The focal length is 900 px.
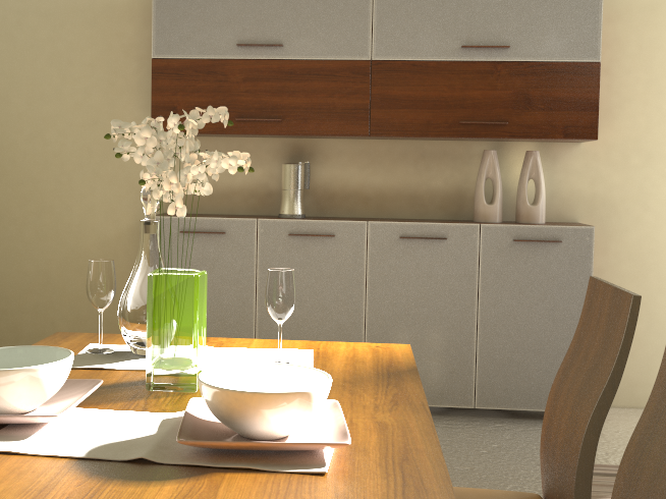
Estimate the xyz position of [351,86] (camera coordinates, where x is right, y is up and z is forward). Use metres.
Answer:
(0.10, 0.85, 4.68)

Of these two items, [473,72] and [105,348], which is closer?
[105,348]

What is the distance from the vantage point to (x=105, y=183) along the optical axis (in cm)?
510

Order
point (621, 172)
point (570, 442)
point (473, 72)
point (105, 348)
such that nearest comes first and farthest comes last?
point (570, 442) → point (105, 348) → point (473, 72) → point (621, 172)

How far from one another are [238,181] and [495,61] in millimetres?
1541

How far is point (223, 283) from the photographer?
15.7ft

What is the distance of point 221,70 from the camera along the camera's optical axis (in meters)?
4.69

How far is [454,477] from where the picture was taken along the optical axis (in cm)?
385

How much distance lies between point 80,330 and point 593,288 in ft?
11.9

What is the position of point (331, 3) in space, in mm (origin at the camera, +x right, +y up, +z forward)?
(-8, 1274, 4649)

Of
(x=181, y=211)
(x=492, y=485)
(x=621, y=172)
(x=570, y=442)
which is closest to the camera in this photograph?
(x=181, y=211)

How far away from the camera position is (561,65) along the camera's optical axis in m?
4.64

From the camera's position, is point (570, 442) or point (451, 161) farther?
point (451, 161)

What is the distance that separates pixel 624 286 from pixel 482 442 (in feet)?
4.38

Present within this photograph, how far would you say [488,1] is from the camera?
462 cm

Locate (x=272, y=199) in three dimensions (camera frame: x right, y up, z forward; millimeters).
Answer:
(-343, 285, 5082)

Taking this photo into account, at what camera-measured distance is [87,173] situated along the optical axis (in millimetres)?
5100

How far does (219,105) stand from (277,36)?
47cm

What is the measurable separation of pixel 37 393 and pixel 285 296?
685 millimetres

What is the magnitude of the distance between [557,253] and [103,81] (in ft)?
8.74

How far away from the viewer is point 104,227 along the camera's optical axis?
512 centimetres

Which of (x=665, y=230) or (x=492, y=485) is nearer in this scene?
(x=492, y=485)

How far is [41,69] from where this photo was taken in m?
5.06
